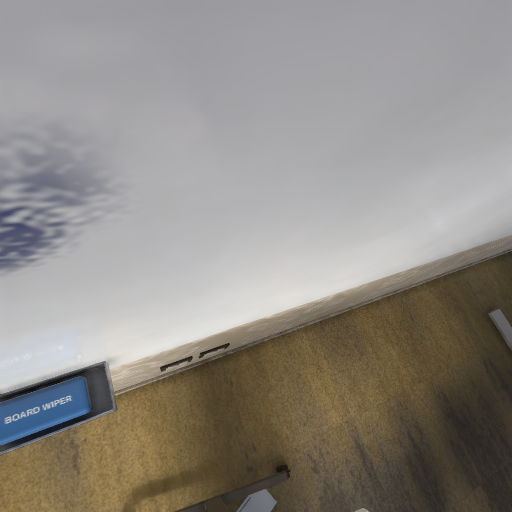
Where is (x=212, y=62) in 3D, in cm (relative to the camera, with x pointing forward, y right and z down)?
(11.2, -1.6, -6.9)

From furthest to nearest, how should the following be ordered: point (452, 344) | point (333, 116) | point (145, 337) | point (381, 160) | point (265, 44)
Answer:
point (452, 344) → point (145, 337) → point (381, 160) → point (333, 116) → point (265, 44)

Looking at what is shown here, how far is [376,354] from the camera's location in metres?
1.654

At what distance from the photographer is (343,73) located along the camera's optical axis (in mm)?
139

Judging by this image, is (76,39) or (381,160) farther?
(381,160)

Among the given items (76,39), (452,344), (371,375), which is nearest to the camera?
(76,39)

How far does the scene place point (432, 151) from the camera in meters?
0.245

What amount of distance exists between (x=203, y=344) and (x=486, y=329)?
6.054ft

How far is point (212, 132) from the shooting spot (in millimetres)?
142

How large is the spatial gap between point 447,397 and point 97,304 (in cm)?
192.4

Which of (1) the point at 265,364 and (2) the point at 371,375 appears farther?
(2) the point at 371,375

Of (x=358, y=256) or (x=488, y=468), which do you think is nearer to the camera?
(x=358, y=256)

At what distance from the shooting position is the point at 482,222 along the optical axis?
0.630 m

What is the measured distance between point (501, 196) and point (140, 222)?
53.4cm

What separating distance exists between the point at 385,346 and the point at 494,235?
95.1 cm

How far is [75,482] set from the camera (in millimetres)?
1142

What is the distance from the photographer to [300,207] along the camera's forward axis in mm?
250

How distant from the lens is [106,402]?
0.507m

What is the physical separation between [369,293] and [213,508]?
39.18 inches

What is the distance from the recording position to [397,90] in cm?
16.3

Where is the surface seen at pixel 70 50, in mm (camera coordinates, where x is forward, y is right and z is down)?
(92, -55, -60)

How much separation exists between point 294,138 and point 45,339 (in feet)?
1.025

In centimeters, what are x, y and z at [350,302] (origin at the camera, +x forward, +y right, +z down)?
(145.2, 43.8, 21.5)
